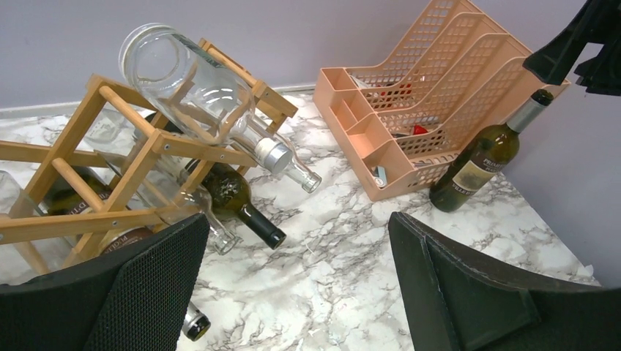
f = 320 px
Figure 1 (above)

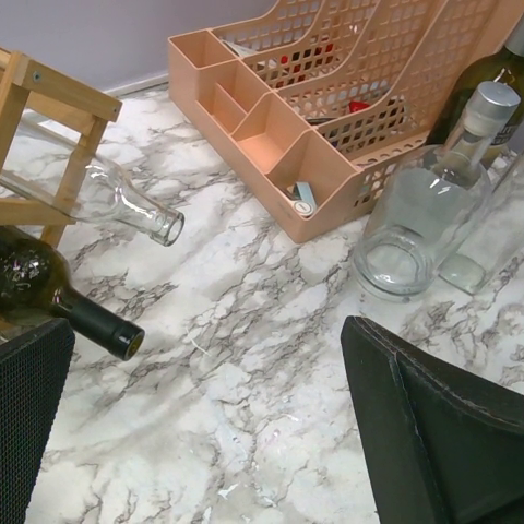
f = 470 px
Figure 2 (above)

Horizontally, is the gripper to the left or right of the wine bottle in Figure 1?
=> right
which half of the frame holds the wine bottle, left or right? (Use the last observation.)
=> right
